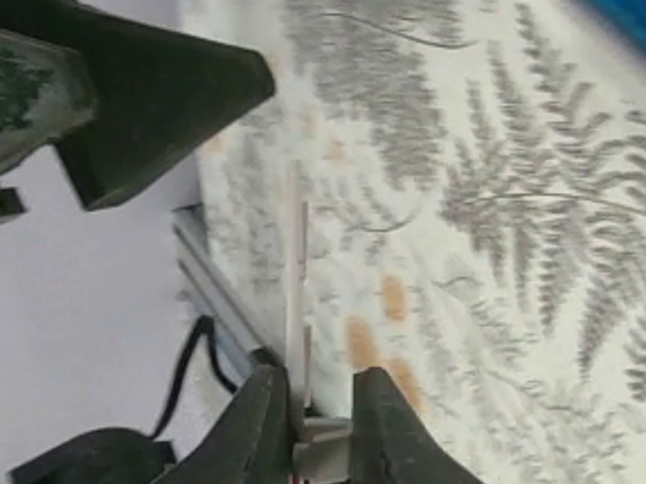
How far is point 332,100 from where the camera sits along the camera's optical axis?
0.39 m

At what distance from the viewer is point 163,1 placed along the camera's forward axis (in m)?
0.69

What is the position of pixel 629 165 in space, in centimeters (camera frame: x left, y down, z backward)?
(-7.1, -1.8, -22.5)

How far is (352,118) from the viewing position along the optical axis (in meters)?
0.38

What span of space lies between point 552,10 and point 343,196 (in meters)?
0.21

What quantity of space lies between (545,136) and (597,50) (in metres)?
0.06

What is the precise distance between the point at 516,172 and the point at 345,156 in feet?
0.42

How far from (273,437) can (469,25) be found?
7.58 inches

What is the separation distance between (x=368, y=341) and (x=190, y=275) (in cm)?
36.2

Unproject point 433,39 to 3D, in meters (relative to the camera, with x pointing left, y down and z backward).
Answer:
(-0.034, -0.062, -0.302)

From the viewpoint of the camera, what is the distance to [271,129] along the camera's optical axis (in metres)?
0.47

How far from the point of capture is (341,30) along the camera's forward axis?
368mm

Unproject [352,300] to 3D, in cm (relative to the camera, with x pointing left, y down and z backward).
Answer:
(-1.3, 2.5, -42.0)

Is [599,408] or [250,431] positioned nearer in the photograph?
[250,431]

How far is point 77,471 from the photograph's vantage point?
1.491 feet

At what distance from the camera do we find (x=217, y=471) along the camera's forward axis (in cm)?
10.1

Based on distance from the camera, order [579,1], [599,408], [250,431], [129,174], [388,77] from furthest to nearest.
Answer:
[388,77], [129,174], [599,408], [579,1], [250,431]

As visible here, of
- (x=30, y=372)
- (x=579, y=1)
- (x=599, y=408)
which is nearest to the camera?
(x=579, y=1)

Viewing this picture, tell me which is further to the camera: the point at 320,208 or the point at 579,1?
the point at 320,208

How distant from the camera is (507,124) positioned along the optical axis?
0.27 metres

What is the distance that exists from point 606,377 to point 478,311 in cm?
6.6

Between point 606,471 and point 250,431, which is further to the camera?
point 606,471

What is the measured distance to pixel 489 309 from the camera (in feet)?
1.00
